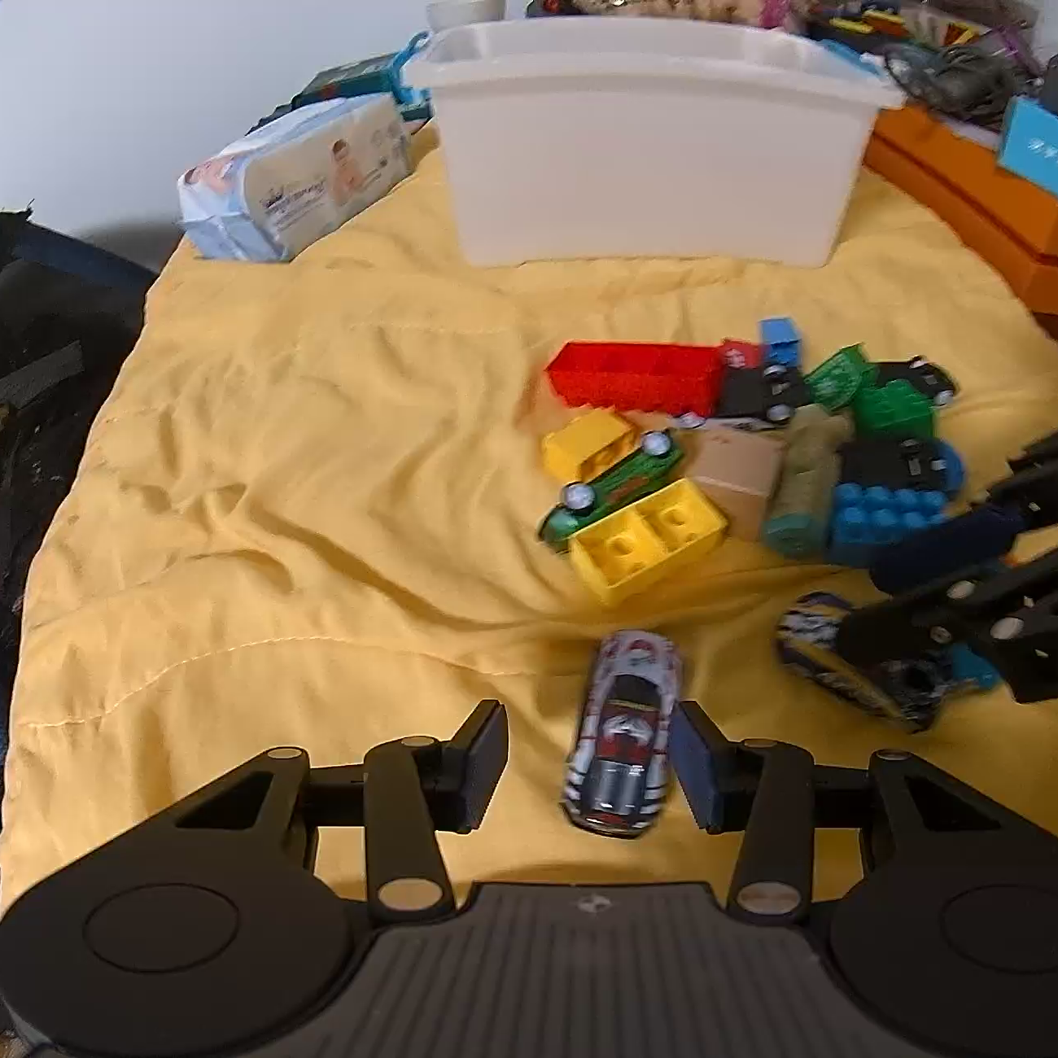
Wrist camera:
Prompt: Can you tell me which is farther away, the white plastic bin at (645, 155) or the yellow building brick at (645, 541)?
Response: The white plastic bin.

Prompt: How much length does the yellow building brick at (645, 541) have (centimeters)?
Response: 5.6 centimeters.

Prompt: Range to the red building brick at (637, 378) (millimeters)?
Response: 239 millimeters.

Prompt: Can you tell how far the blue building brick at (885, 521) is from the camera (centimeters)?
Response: 20.4 centimeters.

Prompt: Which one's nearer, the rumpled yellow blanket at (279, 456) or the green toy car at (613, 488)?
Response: The green toy car.

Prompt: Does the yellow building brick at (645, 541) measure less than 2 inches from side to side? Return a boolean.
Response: True

